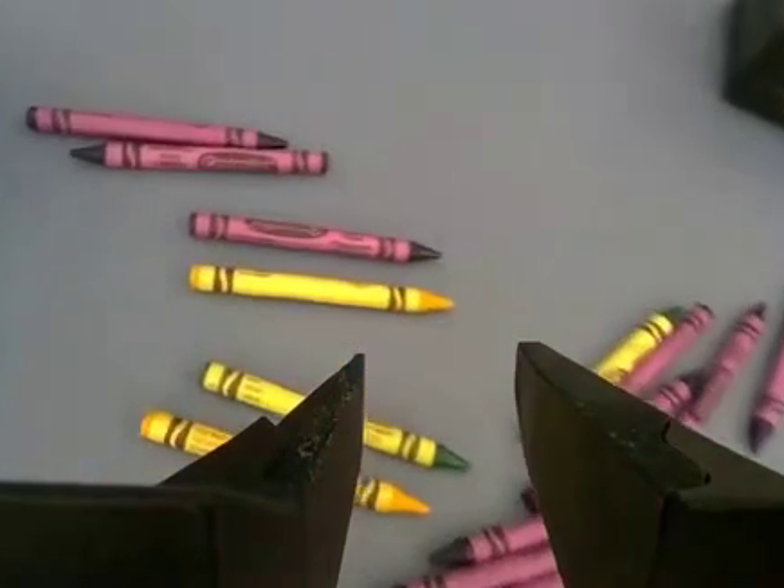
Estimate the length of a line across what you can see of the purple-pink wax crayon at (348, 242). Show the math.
Real size ≈ 9.1 cm
Endpoints: (189, 223), (438, 253)
Size in pixels = √((438 - 189)² + (253 - 223)²) = 251 px
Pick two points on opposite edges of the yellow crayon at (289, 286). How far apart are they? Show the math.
Real size ≈ 9.3 cm
Endpoints: (189, 276), (453, 303)
Size in pixels = √((453 - 189)² + (303 - 276)²) = 265 px
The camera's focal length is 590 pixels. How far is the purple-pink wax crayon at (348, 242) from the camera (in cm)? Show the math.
Distance from the camera = focal length × real size / size in pixels = 590 × 9.1 / 251 = 21.4 cm
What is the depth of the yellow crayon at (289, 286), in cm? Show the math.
Distance from the camera = focal length × real size / size in pixels = 590 × 9.3 / 265 = 20.7 cm
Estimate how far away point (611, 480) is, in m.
0.07
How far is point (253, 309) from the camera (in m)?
0.20
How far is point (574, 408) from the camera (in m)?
0.08
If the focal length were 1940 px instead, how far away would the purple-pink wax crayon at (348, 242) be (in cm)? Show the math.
Distance from the camera = focal length × real size / size in pixels = 1940 × 9.1 / 251 = 70.3 cm
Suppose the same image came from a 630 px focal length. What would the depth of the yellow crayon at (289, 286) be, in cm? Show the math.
Distance from the camera = focal length × real size / size in pixels = 630 × 9.3 / 265 = 22.1 cm
